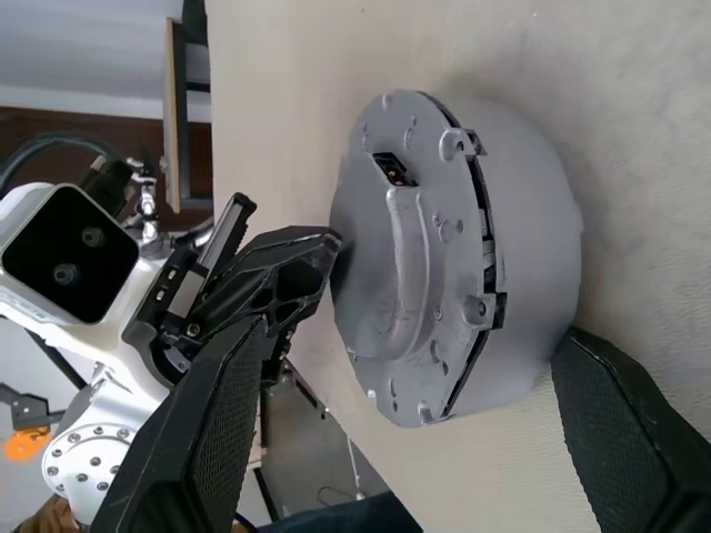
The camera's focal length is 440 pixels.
Input: Does the motor housing at pixel <466, 255> or the point at <22, 317> sit farther from the camera?
Output: The point at <22, 317> lies farther out.
Input: i need the depth for the point at <463, 126>
Output: Roughly 8.7cm.
Input: Which is closer to the camera if you compare the point at <533, 69> and the point at <208, 418>?
Output: That would be the point at <208, 418>.
Input: Give me the range from the camera to the point at <650, 198>.
Output: Estimated at 8.6cm.
Input: Quick one: depth of the point at <618, 156>?
Output: Its depth is about 9.1cm.
